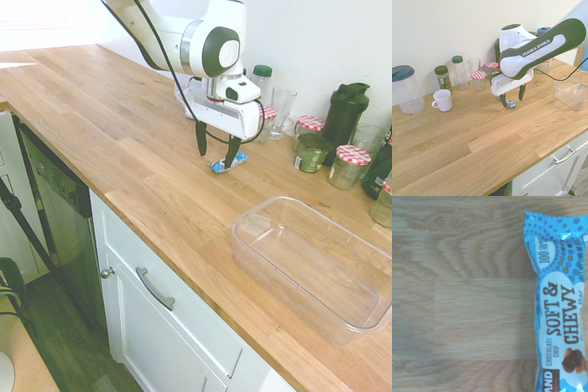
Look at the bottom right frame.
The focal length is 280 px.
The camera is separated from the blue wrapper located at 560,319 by 15 cm.
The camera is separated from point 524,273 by 18 cm.
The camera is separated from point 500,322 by 18 cm.
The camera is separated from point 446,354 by 17 cm.
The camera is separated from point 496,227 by 18 cm.
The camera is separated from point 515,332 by 18 cm.
